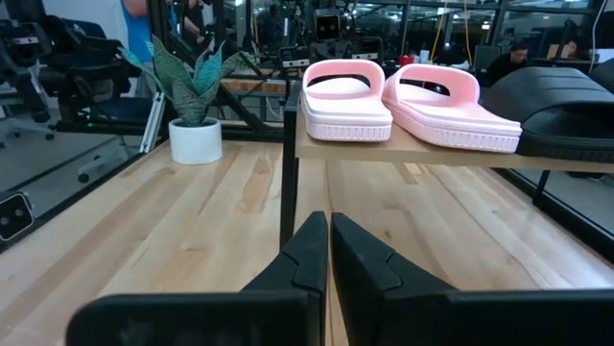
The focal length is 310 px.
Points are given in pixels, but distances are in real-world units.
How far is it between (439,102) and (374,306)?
1.131 ft

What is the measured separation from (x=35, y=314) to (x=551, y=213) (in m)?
0.66

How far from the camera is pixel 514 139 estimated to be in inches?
9.94

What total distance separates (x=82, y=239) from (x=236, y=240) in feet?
0.61

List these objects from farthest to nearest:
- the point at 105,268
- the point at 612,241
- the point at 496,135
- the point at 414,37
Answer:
the point at 414,37, the point at 612,241, the point at 105,268, the point at 496,135

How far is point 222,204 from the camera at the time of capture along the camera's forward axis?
0.47 m

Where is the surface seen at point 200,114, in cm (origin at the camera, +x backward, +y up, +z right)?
(-60.4, 11.0, -20.4)

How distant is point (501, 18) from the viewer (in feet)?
13.55

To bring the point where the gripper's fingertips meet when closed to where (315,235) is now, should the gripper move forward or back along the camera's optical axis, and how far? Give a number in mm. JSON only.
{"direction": "back", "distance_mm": 25}

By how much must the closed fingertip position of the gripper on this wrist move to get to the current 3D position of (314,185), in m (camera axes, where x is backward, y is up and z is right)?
(-0.442, -0.004, 0.005)

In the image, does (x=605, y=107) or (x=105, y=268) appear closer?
(x=605, y=107)

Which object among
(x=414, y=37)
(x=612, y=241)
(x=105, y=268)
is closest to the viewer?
(x=105, y=268)

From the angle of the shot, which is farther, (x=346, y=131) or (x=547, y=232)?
(x=547, y=232)

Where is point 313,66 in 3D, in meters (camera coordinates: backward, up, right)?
(-0.367, 0.124, 0.009)

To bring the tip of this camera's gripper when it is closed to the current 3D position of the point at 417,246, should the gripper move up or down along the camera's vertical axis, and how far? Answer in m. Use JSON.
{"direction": "down", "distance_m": 0.076}

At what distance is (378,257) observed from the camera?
0.07m

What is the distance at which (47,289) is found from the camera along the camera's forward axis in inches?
11.95

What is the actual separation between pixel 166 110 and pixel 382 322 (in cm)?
75.1

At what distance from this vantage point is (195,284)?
1.053ft

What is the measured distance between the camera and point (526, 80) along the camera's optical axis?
11.88 inches

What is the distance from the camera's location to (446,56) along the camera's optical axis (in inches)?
168.63

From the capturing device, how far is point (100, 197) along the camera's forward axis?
474 millimetres

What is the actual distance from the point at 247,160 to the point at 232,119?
9.11 inches

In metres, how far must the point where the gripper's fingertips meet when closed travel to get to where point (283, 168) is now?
0.19

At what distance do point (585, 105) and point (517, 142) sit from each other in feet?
0.23

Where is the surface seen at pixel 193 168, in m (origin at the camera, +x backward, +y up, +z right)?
(-0.593, 0.006, -0.213)
